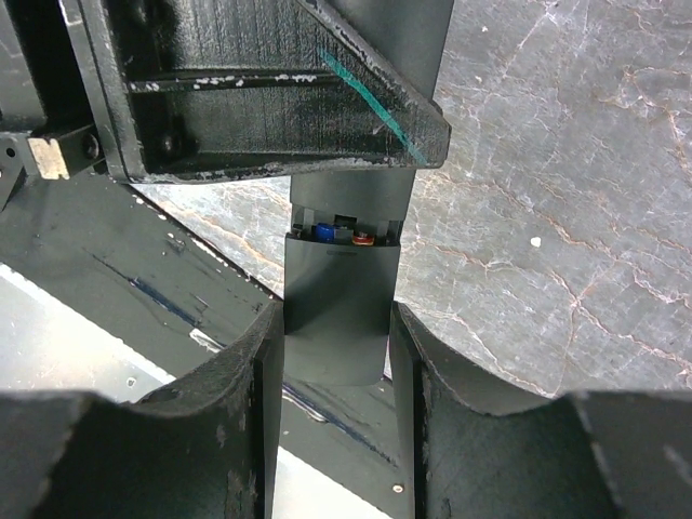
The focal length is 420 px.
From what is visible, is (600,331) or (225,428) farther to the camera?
(600,331)

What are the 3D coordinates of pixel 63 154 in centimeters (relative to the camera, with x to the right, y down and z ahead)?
(-6.1, -2.3, 9.1)

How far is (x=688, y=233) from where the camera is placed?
272 millimetres

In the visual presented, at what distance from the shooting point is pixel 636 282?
11.32 inches

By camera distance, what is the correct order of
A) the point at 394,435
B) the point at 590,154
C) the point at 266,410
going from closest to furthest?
the point at 266,410
the point at 590,154
the point at 394,435

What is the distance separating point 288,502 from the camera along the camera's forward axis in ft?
1.291

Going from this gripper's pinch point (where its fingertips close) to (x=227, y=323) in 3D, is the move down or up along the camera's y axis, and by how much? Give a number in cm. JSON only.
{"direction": "down", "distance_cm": 3.1}

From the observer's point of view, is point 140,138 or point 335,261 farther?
point 335,261

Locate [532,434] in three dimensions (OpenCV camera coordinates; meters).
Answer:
(0.020, 0.018, 0.043)

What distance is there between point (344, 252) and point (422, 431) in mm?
63

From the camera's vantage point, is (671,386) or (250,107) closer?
(250,107)

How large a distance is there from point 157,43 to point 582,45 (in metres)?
0.238

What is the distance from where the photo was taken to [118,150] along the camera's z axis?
0.102m

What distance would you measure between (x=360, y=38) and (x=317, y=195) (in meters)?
0.047

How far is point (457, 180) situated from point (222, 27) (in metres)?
0.201

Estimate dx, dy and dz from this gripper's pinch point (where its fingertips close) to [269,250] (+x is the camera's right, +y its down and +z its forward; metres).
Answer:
(-0.051, -0.025, 0.153)

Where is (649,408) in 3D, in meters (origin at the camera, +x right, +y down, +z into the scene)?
(0.025, 0.012, 0.034)

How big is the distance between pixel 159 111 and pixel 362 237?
0.222 feet

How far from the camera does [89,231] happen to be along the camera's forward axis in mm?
307

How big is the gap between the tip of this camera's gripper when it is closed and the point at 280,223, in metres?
0.157

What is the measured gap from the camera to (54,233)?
0.309 m

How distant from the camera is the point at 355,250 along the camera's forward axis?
0.133m

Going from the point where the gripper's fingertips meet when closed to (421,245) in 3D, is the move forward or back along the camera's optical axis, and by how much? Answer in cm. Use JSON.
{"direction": "forward", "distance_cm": 14.2}

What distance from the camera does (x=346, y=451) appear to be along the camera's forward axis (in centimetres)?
36.3

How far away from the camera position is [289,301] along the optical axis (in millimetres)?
145

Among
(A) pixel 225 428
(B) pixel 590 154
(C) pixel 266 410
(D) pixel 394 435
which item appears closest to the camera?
(A) pixel 225 428

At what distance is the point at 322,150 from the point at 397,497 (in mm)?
358
